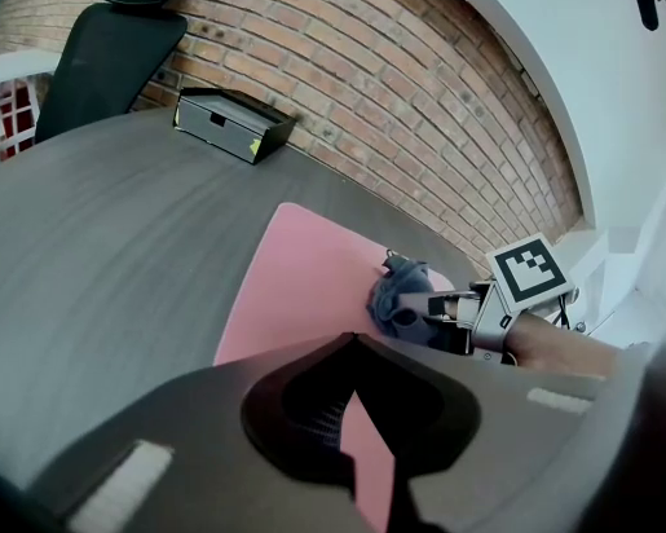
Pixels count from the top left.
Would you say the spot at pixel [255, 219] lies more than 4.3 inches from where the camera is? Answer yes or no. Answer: yes
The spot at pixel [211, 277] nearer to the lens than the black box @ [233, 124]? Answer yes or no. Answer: yes
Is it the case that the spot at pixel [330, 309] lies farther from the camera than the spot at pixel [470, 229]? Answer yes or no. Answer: no
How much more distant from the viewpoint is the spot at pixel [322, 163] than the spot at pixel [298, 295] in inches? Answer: It's 14.0 inches deeper.
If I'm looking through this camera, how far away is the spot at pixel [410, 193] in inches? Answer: Close to 24.7 inches.
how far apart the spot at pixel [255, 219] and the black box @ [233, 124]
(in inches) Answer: Looks like 8.3 inches.
